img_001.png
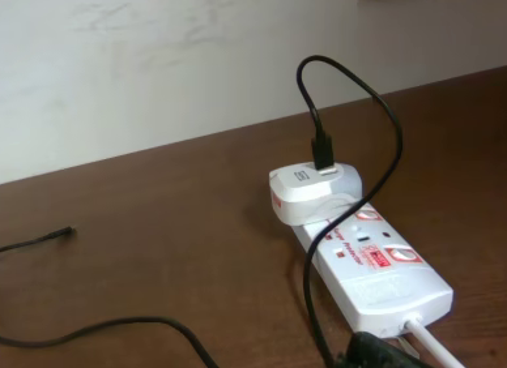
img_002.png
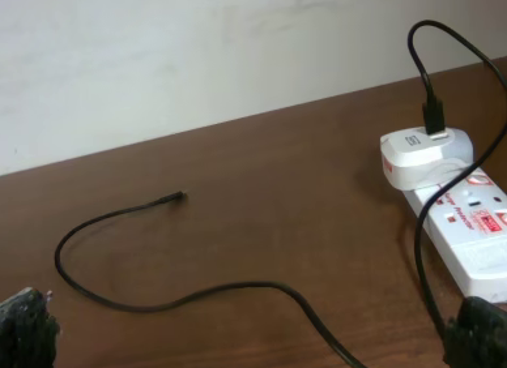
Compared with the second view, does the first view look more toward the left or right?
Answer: right
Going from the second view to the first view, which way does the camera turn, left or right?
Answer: right
